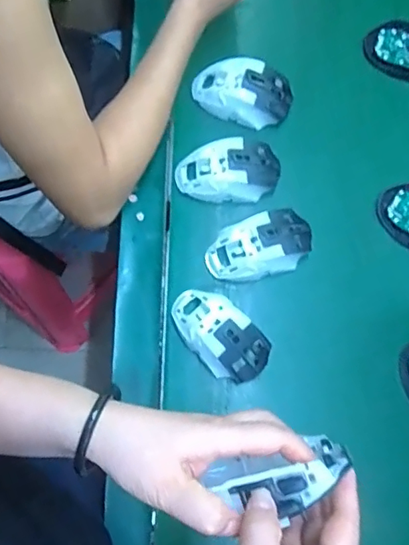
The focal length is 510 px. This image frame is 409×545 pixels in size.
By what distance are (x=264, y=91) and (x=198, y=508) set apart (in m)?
0.49

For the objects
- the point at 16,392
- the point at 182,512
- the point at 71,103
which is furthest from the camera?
the point at 71,103

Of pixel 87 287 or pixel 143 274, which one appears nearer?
pixel 143 274

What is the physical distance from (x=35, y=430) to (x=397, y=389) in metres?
0.43

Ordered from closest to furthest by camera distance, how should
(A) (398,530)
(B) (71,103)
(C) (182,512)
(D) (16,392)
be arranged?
1. (C) (182,512)
2. (D) (16,392)
3. (B) (71,103)
4. (A) (398,530)

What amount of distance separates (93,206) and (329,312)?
0.974 ft

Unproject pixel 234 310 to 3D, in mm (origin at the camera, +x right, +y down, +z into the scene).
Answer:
(30, 41, 545)

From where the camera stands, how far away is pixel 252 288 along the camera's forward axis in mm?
597

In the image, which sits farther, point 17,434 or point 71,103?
point 71,103

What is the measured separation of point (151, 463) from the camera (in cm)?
29.2

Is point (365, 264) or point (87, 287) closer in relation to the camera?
point (365, 264)

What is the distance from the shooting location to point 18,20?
410mm

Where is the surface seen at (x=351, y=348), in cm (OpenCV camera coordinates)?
(17.0, 9.0, 61.0)

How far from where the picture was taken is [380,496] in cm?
54.9

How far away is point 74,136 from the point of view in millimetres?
483

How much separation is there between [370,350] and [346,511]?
1.089ft

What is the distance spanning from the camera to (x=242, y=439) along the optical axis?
0.30 metres

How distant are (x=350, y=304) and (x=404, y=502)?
221 millimetres

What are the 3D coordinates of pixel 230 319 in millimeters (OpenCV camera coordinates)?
(26, 50, 533)

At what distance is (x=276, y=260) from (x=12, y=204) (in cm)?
37.7

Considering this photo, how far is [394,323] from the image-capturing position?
0.61 meters

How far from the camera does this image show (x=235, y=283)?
0.58 m

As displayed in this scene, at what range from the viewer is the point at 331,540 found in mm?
287
